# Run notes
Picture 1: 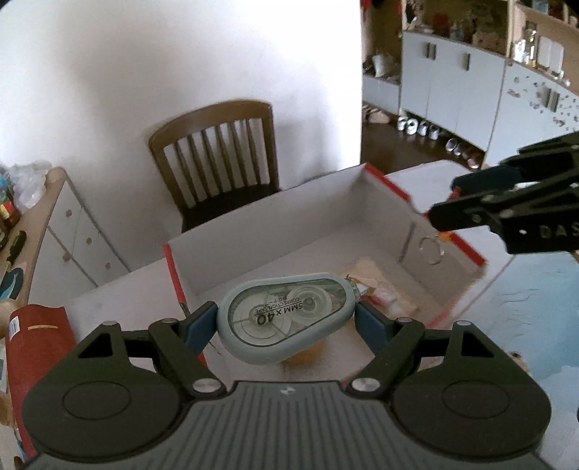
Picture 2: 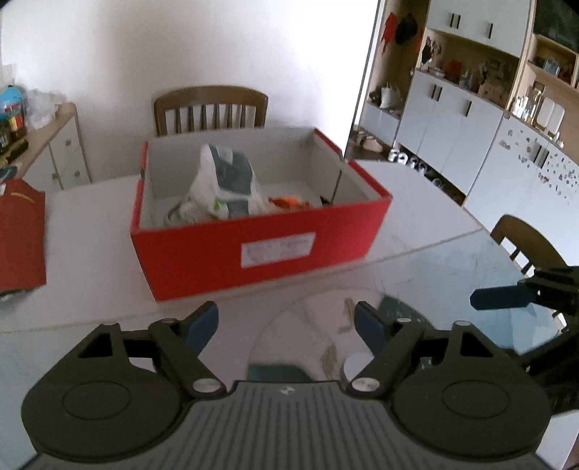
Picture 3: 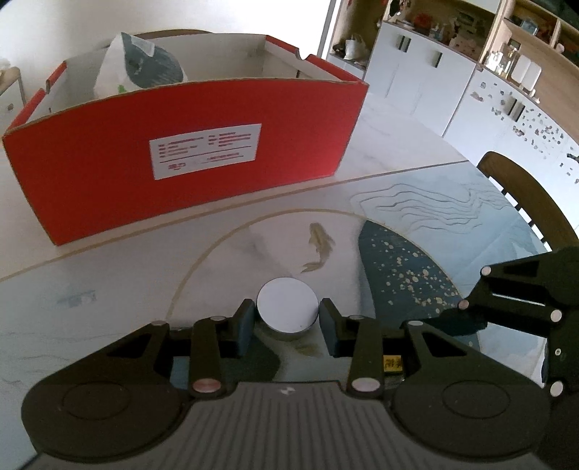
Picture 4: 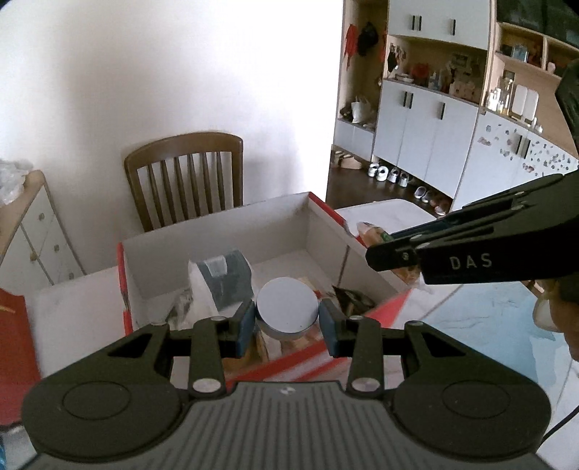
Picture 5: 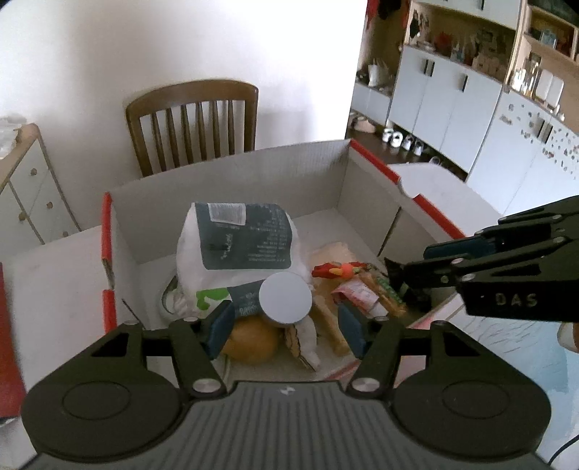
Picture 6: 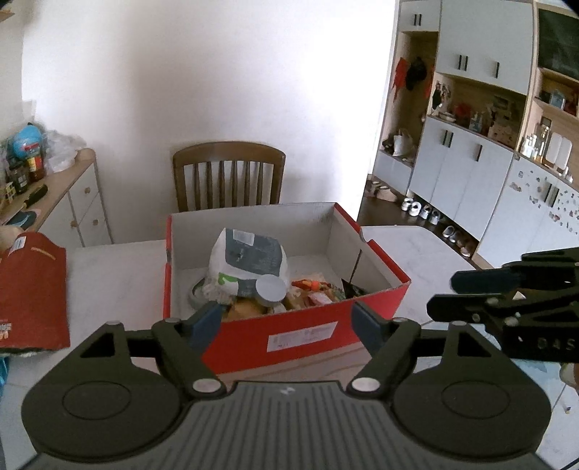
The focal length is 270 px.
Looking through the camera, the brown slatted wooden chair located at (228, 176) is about 1124 millimetres away.
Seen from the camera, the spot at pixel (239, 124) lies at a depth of 1023 millimetres.
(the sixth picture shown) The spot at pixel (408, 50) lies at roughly 2239 millimetres from the camera.
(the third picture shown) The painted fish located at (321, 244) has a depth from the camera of 221 millimetres.
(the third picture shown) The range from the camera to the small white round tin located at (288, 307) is 159 millimetres.
